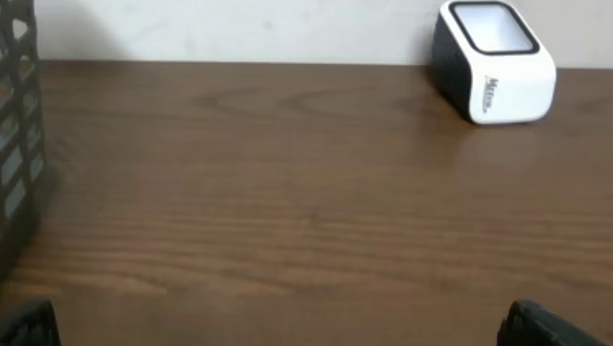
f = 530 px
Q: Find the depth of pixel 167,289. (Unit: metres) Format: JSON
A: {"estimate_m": 0.318}
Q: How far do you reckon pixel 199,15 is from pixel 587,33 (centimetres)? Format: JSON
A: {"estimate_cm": 44.9}
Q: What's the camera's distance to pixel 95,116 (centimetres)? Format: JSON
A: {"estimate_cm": 48.4}
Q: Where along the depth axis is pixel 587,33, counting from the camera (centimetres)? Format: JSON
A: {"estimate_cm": 62.6}
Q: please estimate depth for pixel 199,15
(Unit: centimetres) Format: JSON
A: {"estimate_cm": 57.5}
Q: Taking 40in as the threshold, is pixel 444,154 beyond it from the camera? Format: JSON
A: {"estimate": false}
